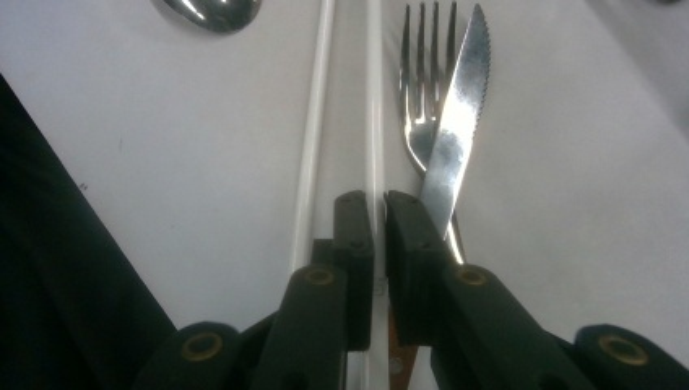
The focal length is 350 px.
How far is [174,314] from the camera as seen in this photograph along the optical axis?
0.455 feet

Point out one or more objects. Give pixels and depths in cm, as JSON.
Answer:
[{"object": "steel fork", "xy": [418, 90], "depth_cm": 14.7}, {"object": "serrated steel knife", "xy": [454, 122], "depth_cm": 14.0}]

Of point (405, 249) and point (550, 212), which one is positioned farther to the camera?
point (550, 212)

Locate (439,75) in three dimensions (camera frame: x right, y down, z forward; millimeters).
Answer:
(40, -50, 147)

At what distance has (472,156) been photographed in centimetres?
14.7

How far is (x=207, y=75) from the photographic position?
0.15 m

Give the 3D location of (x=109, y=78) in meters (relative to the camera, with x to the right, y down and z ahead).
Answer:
(-0.097, -0.048, 0.145)

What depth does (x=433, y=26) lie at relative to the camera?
0.490 ft

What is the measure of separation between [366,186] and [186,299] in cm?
8.4

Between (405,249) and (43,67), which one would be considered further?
(43,67)

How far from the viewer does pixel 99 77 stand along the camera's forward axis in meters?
0.14

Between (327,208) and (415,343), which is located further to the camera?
(327,208)

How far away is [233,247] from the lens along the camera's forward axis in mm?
141

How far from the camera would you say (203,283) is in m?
0.14

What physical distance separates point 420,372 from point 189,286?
0.09 metres

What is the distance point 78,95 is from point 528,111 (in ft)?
0.61

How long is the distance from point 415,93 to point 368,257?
0.304 feet

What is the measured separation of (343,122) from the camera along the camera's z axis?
146 mm
